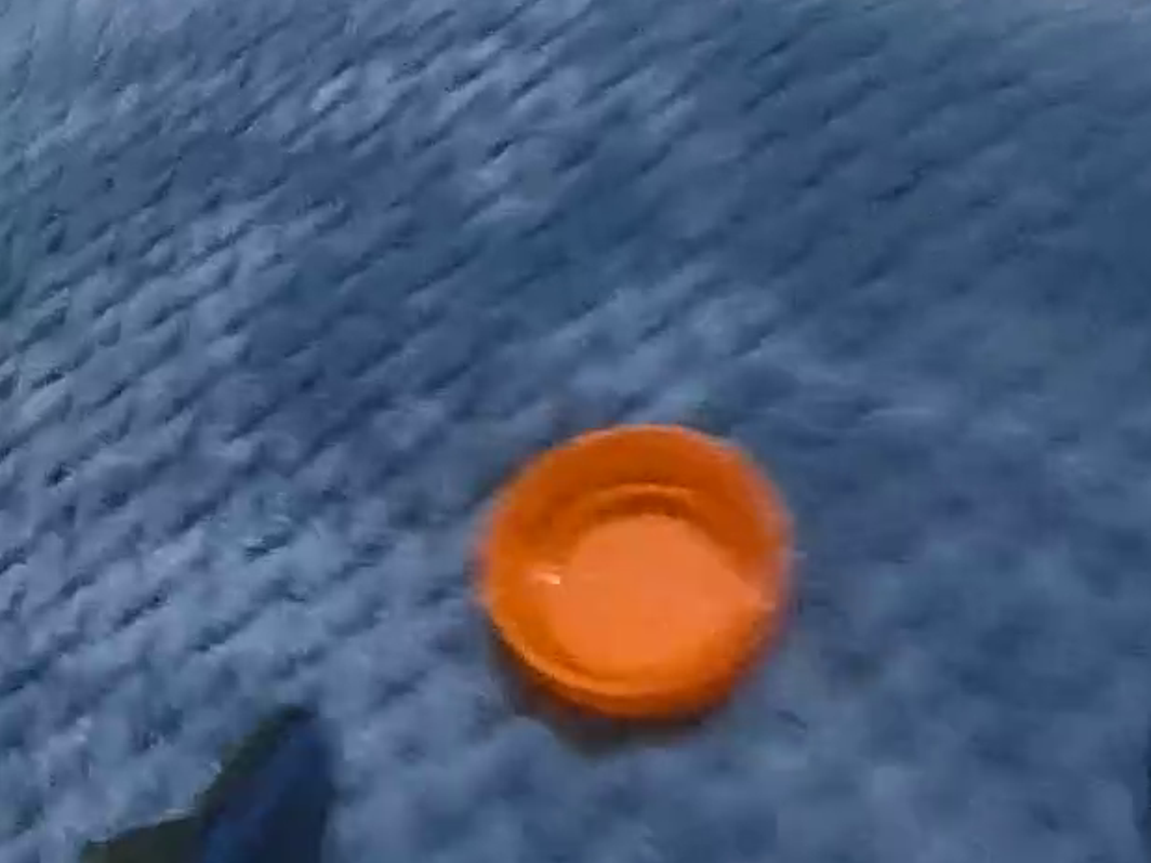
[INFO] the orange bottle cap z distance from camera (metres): 0.164
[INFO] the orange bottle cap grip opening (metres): 0.044
